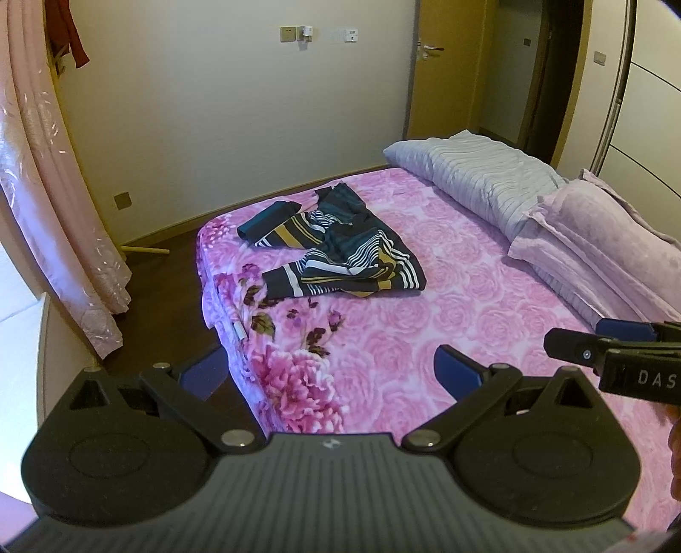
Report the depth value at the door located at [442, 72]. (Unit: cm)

169.0 centimeters

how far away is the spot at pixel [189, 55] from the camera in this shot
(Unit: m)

1.109 meters

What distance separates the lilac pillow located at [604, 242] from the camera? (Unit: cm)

58.5 centimeters

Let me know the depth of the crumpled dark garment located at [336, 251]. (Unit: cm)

77.8 centimeters

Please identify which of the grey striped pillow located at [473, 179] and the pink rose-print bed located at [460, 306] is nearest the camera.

the pink rose-print bed

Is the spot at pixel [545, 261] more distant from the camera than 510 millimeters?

yes

